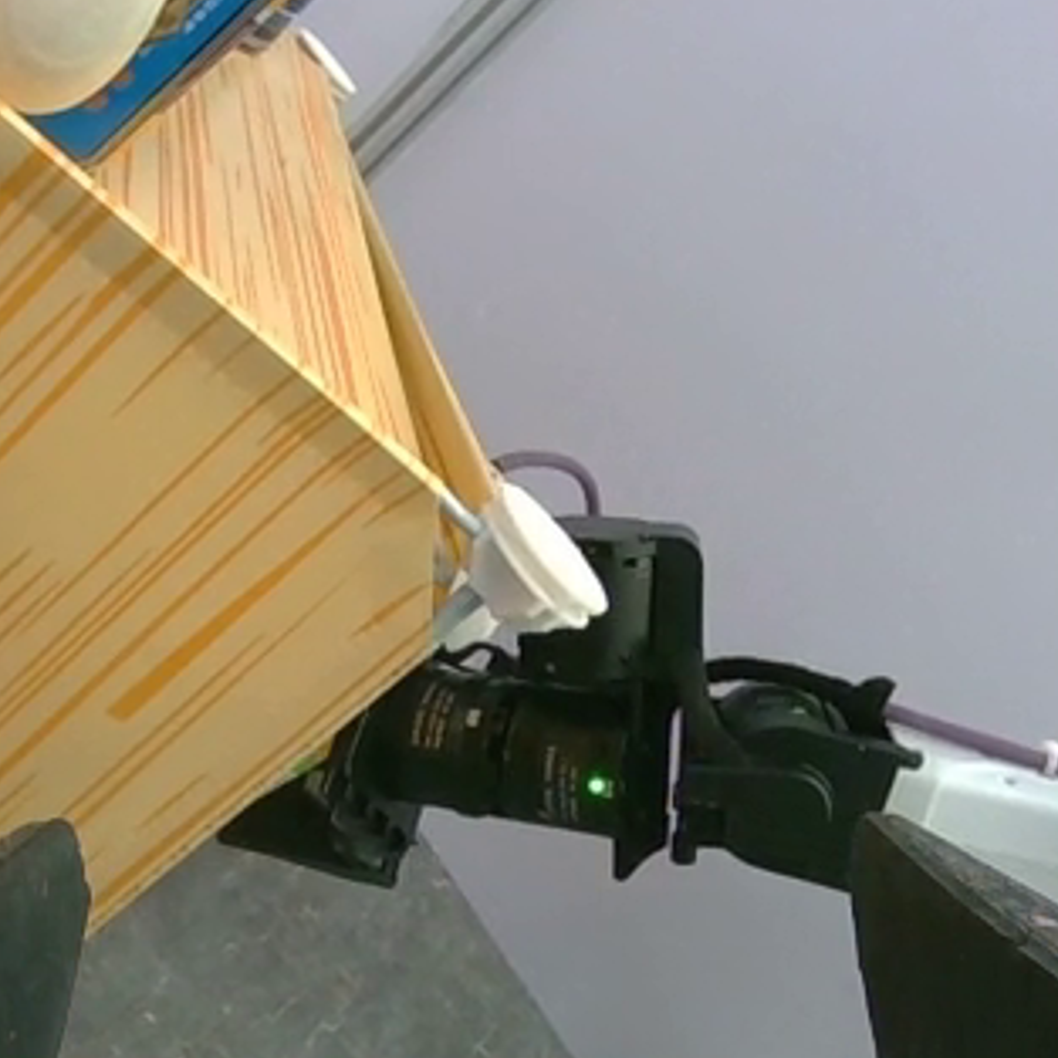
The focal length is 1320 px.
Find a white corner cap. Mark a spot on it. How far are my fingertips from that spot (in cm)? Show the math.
Where the fingertips would meet: at (459, 844), depth ≈ 14.9 cm
White corner cap: at (532, 576), depth ≈ 27.9 cm
Ahead = object depth - fingertip depth = 27.9 - 14.9 = 13.0 cm
Right of the fingertips ≈ 1.3 cm
Down from the fingertips ≈ -4.0 cm
Straight-line distance = √(ahead² + right² + down²) = √(13.0² + 1.3² + (-4.0)²) = 13.7 cm
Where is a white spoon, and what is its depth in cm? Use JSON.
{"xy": [65, 8], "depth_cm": 21.7}
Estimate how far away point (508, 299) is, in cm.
98.2
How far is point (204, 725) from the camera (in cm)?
30.2
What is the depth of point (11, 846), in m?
0.136
